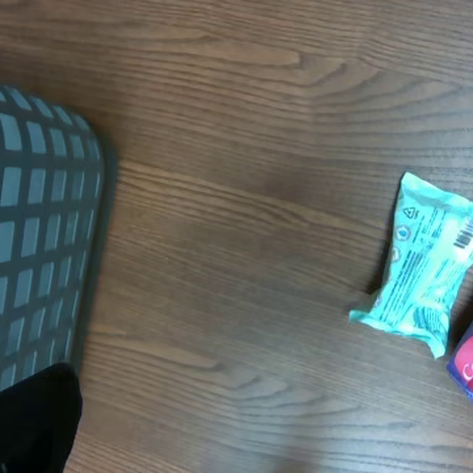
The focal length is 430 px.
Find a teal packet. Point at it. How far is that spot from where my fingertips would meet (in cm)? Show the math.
Where the fingertips would meet: at (291, 389), depth ~ 9.5 cm
Teal packet: at (447, 229), depth ~ 32.7 cm
Forward = object depth - fingertip depth = 32.7 - 9.5 = 23.2 cm
Right of the fingertips ~ 11.7 cm
Down from the fingertips ~ -4.1 cm
Distance = sqrt(forward**2 + right**2 + down**2) = sqrt(23.2**2 + 11.7**2 + (-4.1)**2) = 26.3 cm
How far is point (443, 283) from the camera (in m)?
0.331
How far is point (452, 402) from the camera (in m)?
0.367
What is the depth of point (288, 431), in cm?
39.7
